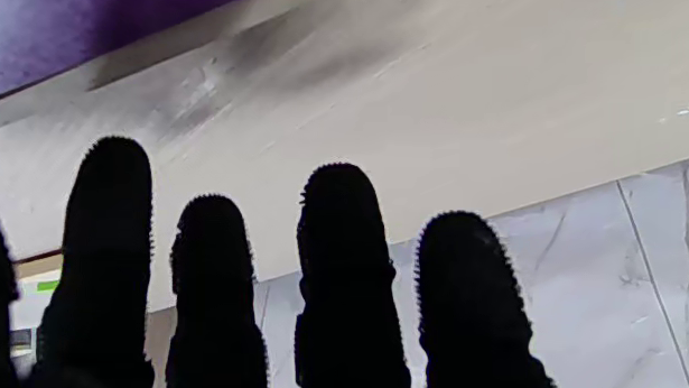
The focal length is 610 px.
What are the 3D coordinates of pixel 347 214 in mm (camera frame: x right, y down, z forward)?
(0, 4, 135)

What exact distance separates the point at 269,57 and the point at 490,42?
56mm

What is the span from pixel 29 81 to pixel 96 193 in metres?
0.027

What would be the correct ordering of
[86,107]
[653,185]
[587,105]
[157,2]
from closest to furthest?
[157,2], [86,107], [587,105], [653,185]

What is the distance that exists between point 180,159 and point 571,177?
214 mm

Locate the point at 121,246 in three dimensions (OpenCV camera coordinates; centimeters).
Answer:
(-4.6, 1.1, 12.1)

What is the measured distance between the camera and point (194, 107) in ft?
0.543

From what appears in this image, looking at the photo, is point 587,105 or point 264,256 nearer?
point 587,105

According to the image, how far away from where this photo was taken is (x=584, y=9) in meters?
0.153

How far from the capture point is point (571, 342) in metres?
0.468

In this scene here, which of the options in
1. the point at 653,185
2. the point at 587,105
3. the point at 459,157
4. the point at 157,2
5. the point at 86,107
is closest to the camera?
the point at 157,2

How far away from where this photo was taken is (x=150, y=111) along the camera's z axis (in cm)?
16.3

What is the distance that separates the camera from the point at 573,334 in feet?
1.535

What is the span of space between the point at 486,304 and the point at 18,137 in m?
0.131

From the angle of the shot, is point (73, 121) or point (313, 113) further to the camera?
point (313, 113)

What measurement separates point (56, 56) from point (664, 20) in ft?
0.487

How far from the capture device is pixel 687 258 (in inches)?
16.37

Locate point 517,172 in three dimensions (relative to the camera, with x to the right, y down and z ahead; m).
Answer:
(0.078, -0.012, 0.309)

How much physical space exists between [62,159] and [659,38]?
0.583ft

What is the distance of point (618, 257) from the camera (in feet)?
1.454

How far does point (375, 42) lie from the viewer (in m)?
0.148

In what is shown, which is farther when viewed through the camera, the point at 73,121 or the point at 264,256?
the point at 264,256

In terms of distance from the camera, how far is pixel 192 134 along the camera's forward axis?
0.187 metres
